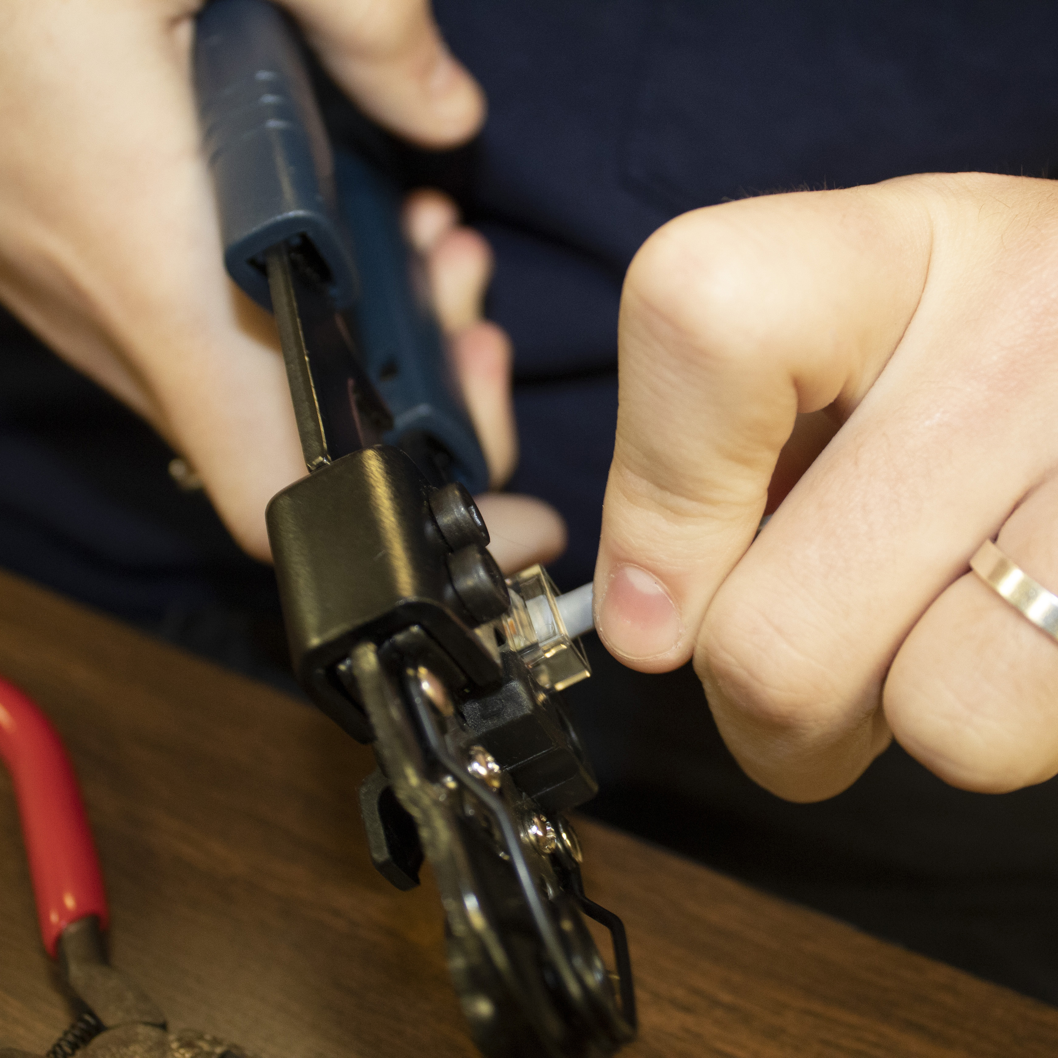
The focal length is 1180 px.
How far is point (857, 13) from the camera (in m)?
0.161
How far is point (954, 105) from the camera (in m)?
0.161
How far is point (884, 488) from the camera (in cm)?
12.0
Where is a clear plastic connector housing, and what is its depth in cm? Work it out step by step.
Pixel: (542, 632)
Endpoints: (516, 573), (566, 687)
Size in the image = sqrt((566 - 516)^2 + (687 - 573)^2) = 124 px
Real size: about 1.3 cm
Depth = focal length * real size / size in the image = 1180 * 1.3 / 124 = 12.4 cm
